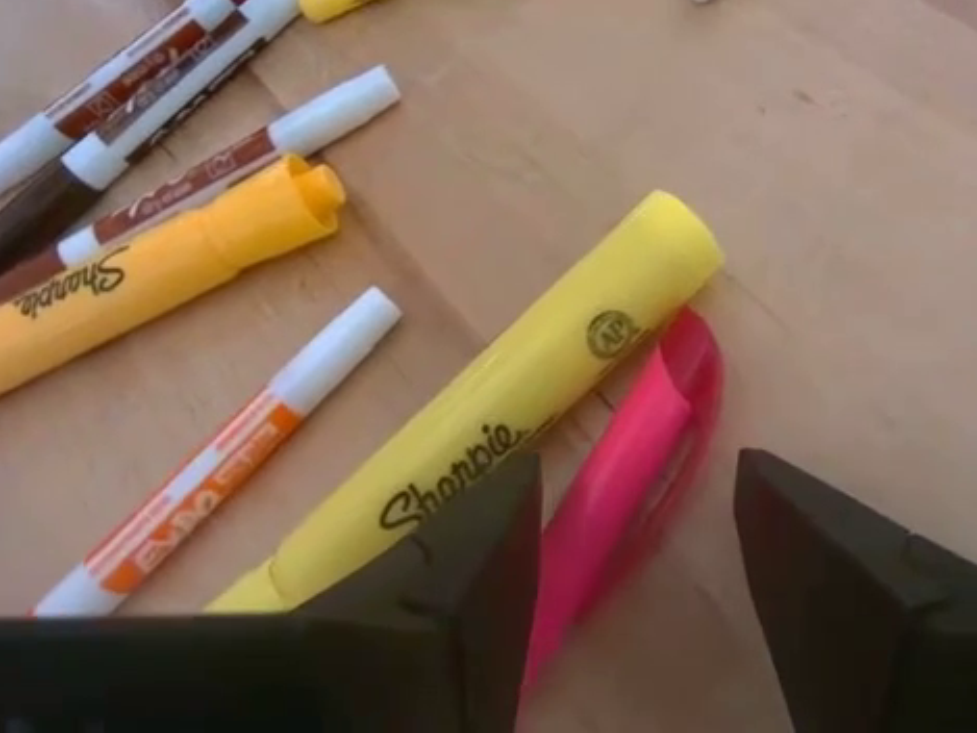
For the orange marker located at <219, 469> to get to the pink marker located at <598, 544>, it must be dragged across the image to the right.
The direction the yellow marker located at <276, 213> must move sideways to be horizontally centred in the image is right.
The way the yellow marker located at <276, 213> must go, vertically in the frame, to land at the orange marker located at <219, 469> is down.
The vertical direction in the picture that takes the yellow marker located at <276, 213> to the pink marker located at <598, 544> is down.
